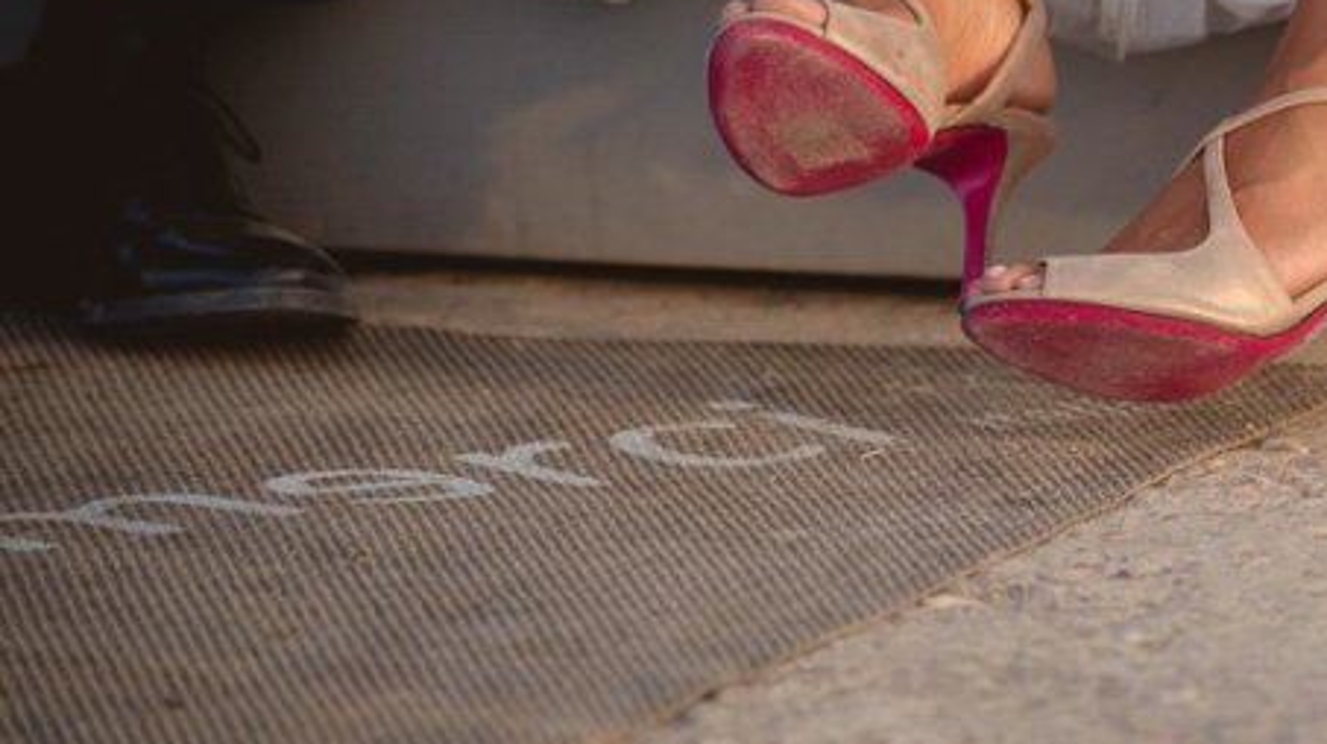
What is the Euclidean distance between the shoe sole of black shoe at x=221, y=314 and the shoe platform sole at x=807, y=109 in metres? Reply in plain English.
Just about 0.34 metres.
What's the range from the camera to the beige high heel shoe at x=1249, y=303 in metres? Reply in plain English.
Somewhere near 1.40 metres.
